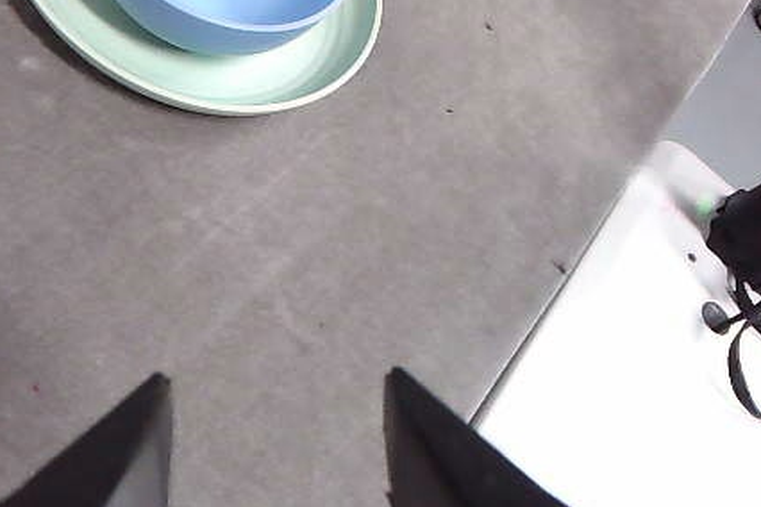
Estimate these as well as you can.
Question: How far are the gripper fingertips from the plate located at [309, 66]?
Answer: 0.324 m

